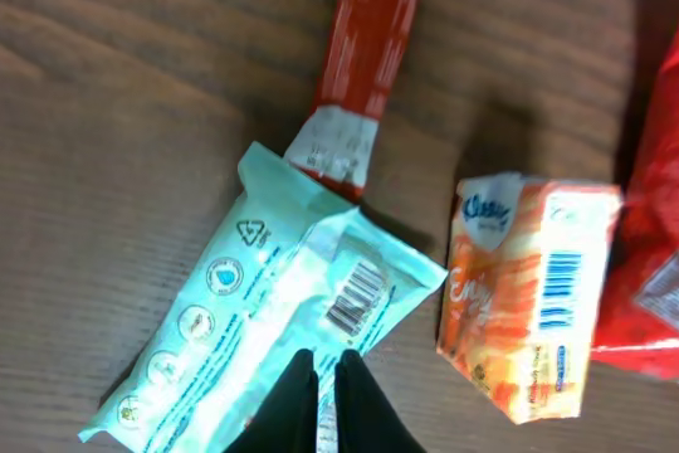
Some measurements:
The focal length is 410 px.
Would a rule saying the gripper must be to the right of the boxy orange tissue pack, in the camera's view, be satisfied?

no

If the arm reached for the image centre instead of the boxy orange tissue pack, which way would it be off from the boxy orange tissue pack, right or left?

left

